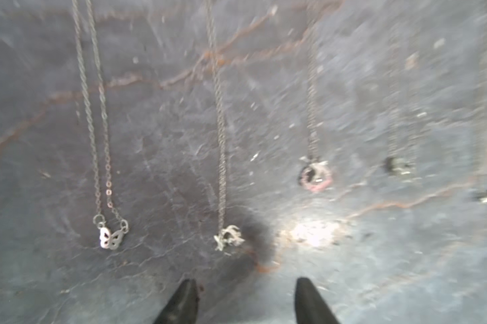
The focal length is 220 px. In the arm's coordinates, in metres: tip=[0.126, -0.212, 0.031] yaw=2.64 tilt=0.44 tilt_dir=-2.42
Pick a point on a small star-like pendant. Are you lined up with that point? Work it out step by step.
Small star-like pendant: pixel (228, 239)
Where the gripper would land: (234, 269)
Error right in the picture ≈ -0.004 m
Error up in the picture ≈ 0.015 m
Picture right, in the arm's axes = (cos(yaw), sin(yaw)) = (cos(2.64), sin(2.64)) = (-0.877, 0.481)
Picture up, in the arm's axes = (-sin(yaw), cos(yaw)) = (-0.481, -0.877)
Move = error right · picture right + error up · picture up = -0.004 · (-0.877, 0.481) + 0.015 · (-0.481, -0.877) = (-0.004, -0.015) m
Target = tip + move = (0.126, -0.212) + (-0.004, -0.015) = (0.122, -0.227) m
Distance to move = √((-0.004)² + (-0.015)²) = 0.016 m
Lined up (within 0.02 m)? 0.016 < 0.02, so yes
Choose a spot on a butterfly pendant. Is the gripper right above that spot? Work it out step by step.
Butterfly pendant: pixel (111, 239)
Where the gripper would land: (234, 269)
Error right in the picture ≈ -0.058 m
Error up in the picture ≈ 0.018 m
Picture right, in the arm's axes = (cos(yaw), sin(yaw)) = (cos(2.64), sin(2.64)) = (-0.877, 0.481)
Picture up, in the arm's axes = (-sin(yaw), cos(yaw)) = (-0.481, -0.877)
Move = error right · picture right + error up · picture up = -0.058 · (-0.877, 0.481) + 0.018 · (-0.481, -0.877) = (0.042, -0.044) m
Target = tip + move = (0.126, -0.212) + (0.042, -0.044) = (0.168, -0.256) m
Distance to move = √(0.042² + (-0.044)²) = 0.061 m
Lined up (within 0.02 m)? 0.061 ≥ 0.02, so no
